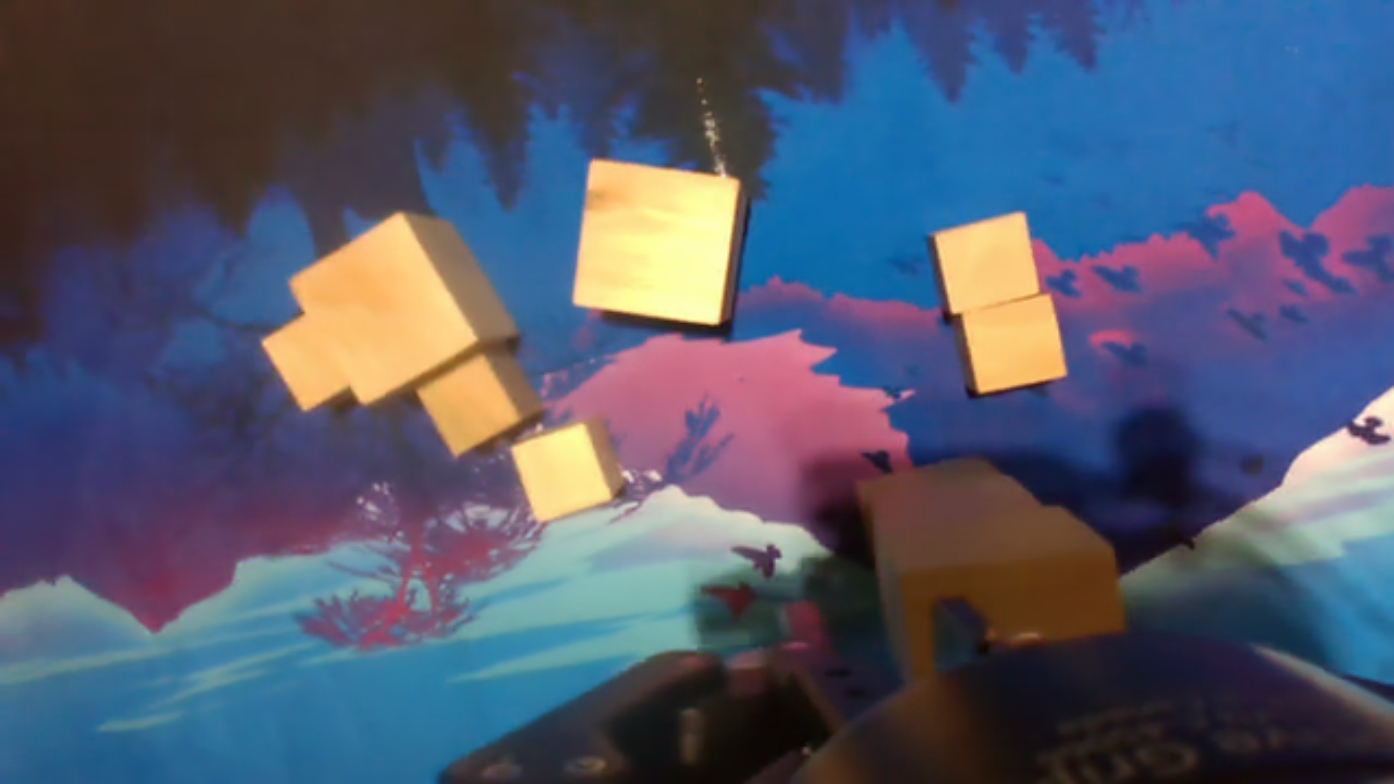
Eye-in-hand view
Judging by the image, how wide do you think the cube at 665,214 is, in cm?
5.2 centimeters
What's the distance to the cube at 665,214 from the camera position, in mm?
326 millimeters
